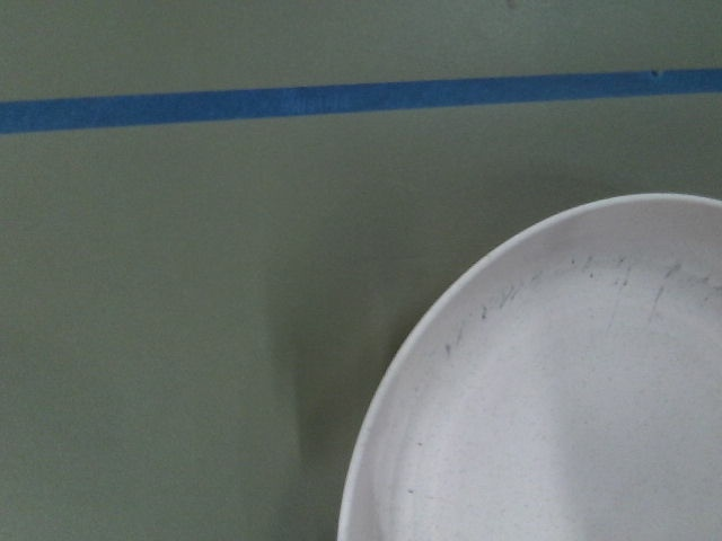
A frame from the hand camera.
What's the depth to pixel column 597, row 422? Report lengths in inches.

Pixel column 597, row 422 sits about 7.6 in away.

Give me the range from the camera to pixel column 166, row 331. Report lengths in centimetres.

That's 17.2 cm.

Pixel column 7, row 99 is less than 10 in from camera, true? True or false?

true

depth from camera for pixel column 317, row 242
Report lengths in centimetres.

It's roughly 18.2 cm from the lens.

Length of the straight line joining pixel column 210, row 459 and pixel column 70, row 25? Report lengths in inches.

That's roughly 5.8 in.

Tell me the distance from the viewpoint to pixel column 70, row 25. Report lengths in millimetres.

166 mm from the camera.

